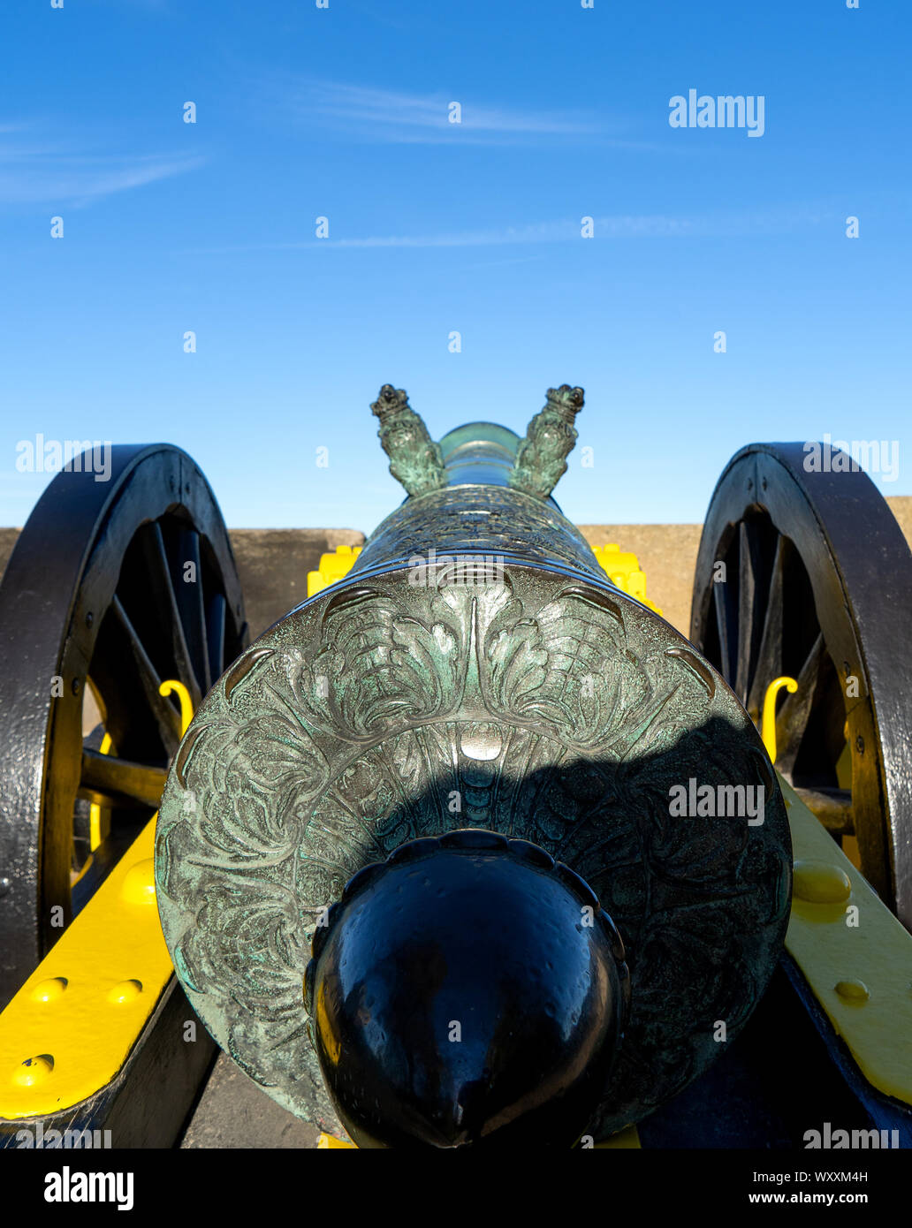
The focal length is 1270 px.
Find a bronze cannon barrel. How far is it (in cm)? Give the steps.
Position in the image: (475, 827)
Edge pixels: (475, 428), (475, 1146)
Size in the image = 1146 − 428 = 718 px
True size ≈ 49.5 cm
Depth = focal length × true size ÷ size in the image = 1270 × 49.5 ÷ 718 = 87.6 cm
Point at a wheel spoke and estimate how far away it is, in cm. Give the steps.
Position in the image: (167, 607)
Edge pixels: (148, 528), (194, 708)
Size in the image = √((194 − 148)² + (708 − 528)²) = 186 px
True size ≈ 27.0 cm
Depth = focal length × true size ÷ size in the image = 1270 × 27.0 ÷ 186 = 184.4 cm
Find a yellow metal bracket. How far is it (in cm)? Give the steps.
Position in the image: (771, 712)
Edge pixels: (770, 761), (783, 676)
Size in the image = √((783 − 770)² + (761 − 676)²) = 86 px
True size ≈ 11.3 cm
Depth = focal length × true size ÷ size in the image = 1270 × 11.3 ÷ 86 = 166.9 cm
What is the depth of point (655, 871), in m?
0.868
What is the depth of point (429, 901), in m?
0.684
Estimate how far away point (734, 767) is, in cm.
86.1
